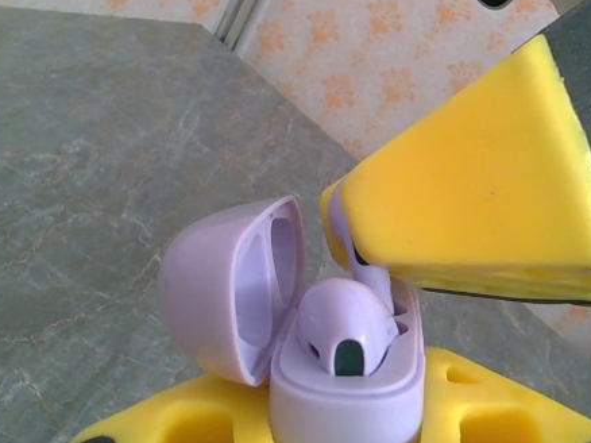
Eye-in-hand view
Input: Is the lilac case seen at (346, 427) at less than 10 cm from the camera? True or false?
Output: true
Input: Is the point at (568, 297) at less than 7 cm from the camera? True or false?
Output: false
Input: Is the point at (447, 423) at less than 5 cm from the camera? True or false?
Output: false
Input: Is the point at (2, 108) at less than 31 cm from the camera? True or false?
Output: false
